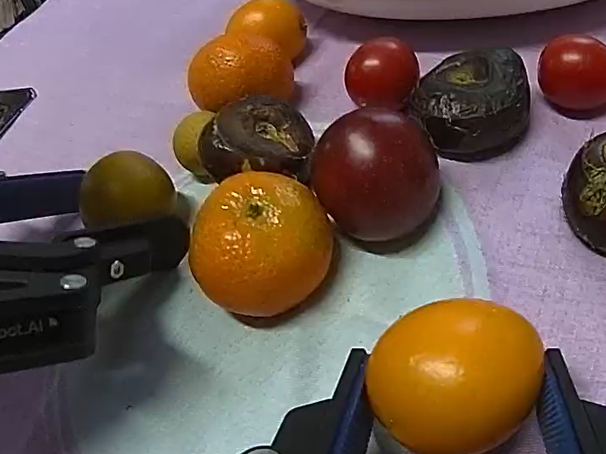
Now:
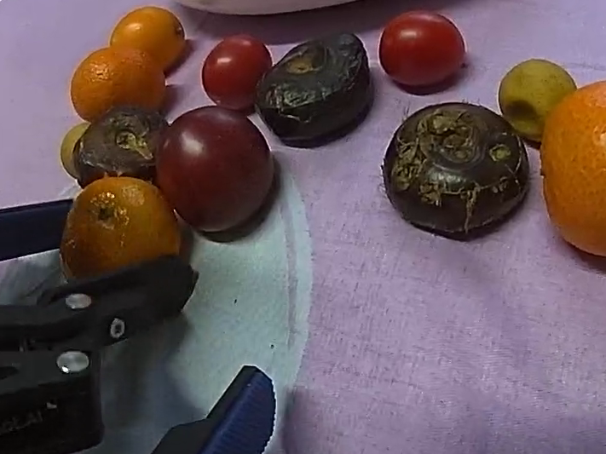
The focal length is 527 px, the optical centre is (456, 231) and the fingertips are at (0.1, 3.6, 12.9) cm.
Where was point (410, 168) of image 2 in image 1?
[602, 193]
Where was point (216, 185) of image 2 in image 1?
[387, 192]
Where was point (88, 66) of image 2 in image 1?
[213, 50]
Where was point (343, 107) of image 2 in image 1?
[509, 124]
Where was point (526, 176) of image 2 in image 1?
out of view
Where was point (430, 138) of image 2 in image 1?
out of view
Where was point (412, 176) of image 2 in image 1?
[605, 202]
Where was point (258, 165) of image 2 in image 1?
[430, 175]
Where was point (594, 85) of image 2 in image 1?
out of view
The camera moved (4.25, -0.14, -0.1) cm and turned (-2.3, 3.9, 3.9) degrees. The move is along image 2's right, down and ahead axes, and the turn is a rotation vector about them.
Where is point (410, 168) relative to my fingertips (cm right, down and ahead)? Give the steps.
Match in image 1: (602, 193)
Lens distortion: small
With the camera's turn undone = (602, 193) rotated by (2.3, -3.9, -3.9) degrees = (561, 164)
Parallax in x = 561 − 410 = 151 px
Pixels from centre = 561 − 456 = 105 px
Depth = (focal length × move right − pixels from centre × move ahead) ÷ parallax = (527 × 4.25 − 105 × (-0.1)) ÷ 151 = (2239.75 − (-10.5)) ÷ 151 = 2250.25 ÷ 151 = 14.9 cm
Right of the camera = (x − centre x) × depth ÷ focal length = (410 − 456) × 14.9 ÷ 527 = -1.3 cm
Down from the camera = (y − centre y) × depth ÷ focal length = (168 − 231) × 14.9 ÷ 527 = -1.8 cm
Offset = (right, down, depth) − fingertips = (-1.3, -1.8, 14.9) − (0.1, 3.6, 12.9) = (-1.4, -5.4, 2.0) cm
Between the fingers? no
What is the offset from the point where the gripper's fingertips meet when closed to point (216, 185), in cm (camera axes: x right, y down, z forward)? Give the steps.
Match in image 1: (387, 192)
Lens distortion: too large to triangulate
Depth ≈ 14.4 cm
Right of the camera ≈ -7.1 cm
Down from the camera ≈ -1.4 cm
Offset = (right, down, depth) − fingertips = (-7.1, -1.4, 14.4) − (0.1, 3.6, 12.9) = (-7.2, -5.0, 1.5) cm
Between the fingers? no
